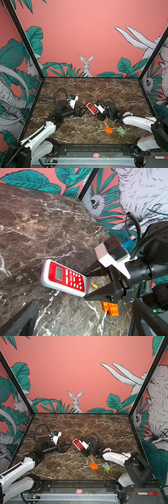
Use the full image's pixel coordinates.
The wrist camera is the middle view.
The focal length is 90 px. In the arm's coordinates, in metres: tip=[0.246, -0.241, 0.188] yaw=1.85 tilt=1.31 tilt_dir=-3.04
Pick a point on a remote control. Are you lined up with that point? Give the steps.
Remote control: pixel (65, 279)
Spot straight below the gripper: (37, 330)
Gap right in the image ≈ 0.010 m
Gap up in the image ≈ 0.069 m
Image right, in the arm's axes = (cos(yaw), sin(yaw)) = (cos(1.85), sin(1.85)) = (-0.276, 0.961)
Image up, in the arm's axes = (-sin(yaw), cos(yaw)) = (-0.961, -0.276)
Move = gap right × image right + gap up × image up = 0.010 × (-0.276, 0.961) + 0.069 × (-0.961, -0.276) = (-0.069, -0.009) m
Target = tip + move = (0.246, -0.241) + (-0.069, -0.009) = (0.177, -0.250) m
Length of the move = √((-0.069)² + (-0.009)²) = 0.070 m
Lined up (within 0.02 m)? 0.070 ≥ 0.02, so no
